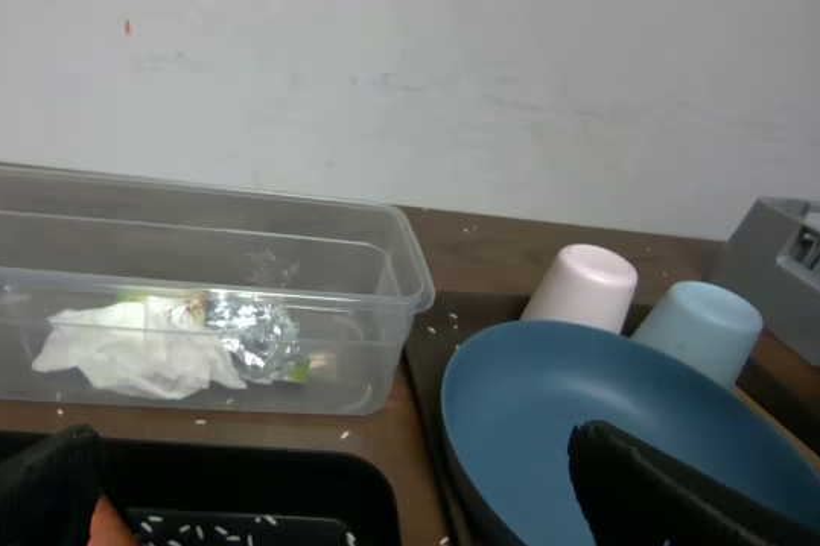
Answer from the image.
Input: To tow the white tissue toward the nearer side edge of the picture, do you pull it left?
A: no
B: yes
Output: B: yes
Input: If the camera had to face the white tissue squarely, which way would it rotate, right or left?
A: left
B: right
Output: A: left
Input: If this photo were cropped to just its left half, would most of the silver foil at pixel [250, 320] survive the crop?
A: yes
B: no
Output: A: yes
